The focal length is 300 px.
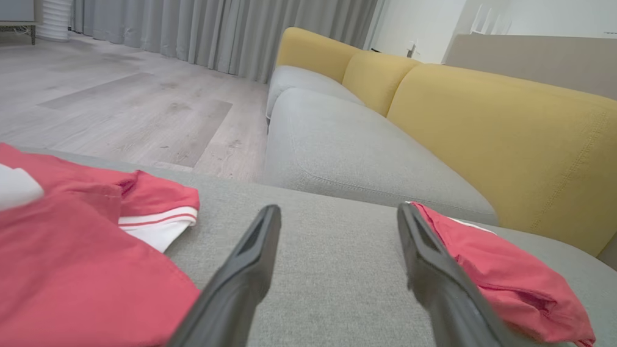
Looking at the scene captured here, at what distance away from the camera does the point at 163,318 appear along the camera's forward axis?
0.159m

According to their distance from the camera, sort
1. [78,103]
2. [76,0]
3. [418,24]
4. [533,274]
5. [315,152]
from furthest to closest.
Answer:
[76,0]
[418,24]
[78,103]
[315,152]
[533,274]

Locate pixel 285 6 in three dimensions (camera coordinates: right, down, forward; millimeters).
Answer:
(-233, -1745, 3227)

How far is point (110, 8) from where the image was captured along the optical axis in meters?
3.054

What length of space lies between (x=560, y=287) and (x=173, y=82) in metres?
2.589

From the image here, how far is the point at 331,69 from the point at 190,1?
164.8 centimetres

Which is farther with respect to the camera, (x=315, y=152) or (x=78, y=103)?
(x=78, y=103)

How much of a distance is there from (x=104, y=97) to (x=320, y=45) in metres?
1.663

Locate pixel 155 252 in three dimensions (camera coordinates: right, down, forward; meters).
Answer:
(-0.102, 0.053, 0.207)

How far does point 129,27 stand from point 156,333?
378.6cm

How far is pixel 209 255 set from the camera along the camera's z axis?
0.814ft

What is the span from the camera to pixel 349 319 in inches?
8.64

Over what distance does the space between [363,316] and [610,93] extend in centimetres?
108.6

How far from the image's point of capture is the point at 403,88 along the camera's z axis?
5.076 ft

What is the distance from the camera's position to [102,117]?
4.635 feet

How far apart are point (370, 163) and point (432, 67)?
97.1 centimetres

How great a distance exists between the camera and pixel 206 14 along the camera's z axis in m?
3.184

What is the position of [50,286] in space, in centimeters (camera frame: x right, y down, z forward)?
(-13.3, 5.8, 15.8)

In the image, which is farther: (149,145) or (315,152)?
(149,145)

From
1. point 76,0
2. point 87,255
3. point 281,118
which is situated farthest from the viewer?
point 76,0

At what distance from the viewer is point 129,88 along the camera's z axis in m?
1.927

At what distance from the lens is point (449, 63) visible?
1704 mm
